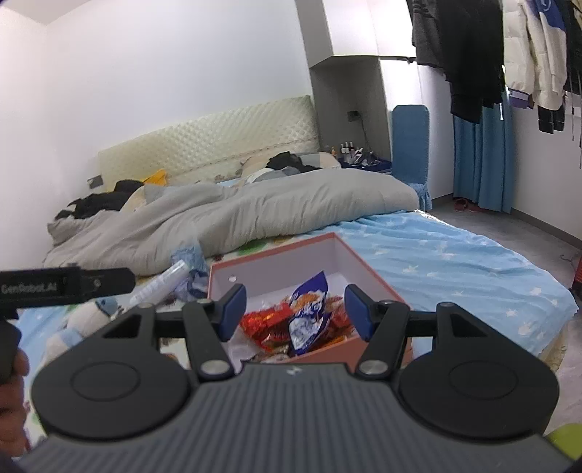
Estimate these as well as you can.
What's the distance from my viewpoint to point [431, 50]?
Answer:
Approx. 108.2cm.
Check whether the distance from the camera to point [148, 201] exceeds 50cm. Write 1 for yes and 0 for no.
Answer:
1
how far away is point [148, 201] from point [389, 69]
Answer:
Approx. 177.1cm.
Compute the depth of the blue packet @ [307, 317] in camera coordinates.
Answer:
Approx. 46.5cm.
What's the camera's distance to point [75, 294]?
Answer:
Approx. 11.1cm.
Check whether the distance from the camera to point [318, 15] exceeds 70cm. Write 1 for yes and 0 for no.
Answer:
1
Quick one: point [412, 203] nearer the lens than point [221, 276]? Write 1 for yes and 0 for no.
Answer:
0
Please report the distance between the lens and point [389, 69].
Answer:
Approx. 162.9cm.
